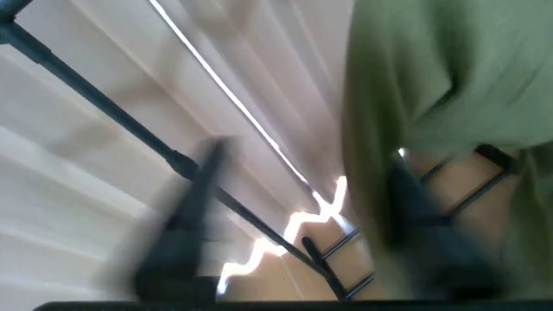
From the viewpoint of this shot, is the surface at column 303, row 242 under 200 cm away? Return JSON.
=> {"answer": true}
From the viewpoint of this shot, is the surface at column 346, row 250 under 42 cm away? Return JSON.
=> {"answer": false}
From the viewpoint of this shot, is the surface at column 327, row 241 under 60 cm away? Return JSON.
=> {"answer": false}
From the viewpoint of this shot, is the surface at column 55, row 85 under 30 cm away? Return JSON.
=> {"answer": false}
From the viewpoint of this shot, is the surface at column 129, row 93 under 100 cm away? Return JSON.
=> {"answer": true}
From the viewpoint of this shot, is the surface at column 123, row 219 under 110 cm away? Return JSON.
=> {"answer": true}
